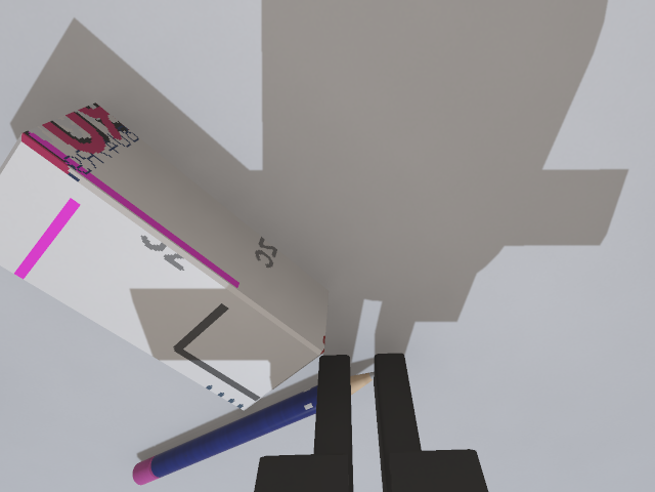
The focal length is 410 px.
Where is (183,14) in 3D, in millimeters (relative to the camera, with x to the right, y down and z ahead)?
(-27, -44, 81)

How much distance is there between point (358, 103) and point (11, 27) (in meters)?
0.069

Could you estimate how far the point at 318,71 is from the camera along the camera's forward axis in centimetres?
8.5

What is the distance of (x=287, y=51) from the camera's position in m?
0.083

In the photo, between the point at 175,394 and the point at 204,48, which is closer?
the point at 204,48

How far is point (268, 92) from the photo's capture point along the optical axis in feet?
0.287

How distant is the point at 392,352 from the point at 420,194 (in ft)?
0.170

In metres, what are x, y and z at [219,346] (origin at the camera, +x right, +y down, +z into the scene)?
(-0.023, 0.022, 0.092)

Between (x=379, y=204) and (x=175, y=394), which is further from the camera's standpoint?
(x=175, y=394)

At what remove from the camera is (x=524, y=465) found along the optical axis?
0.151 m

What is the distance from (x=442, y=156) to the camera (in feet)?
0.303

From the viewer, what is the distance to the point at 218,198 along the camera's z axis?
101 mm

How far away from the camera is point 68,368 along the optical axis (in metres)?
0.134

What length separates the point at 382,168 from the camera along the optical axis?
0.095 m

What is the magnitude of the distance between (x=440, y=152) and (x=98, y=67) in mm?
73

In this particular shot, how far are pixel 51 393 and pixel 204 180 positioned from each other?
0.097m
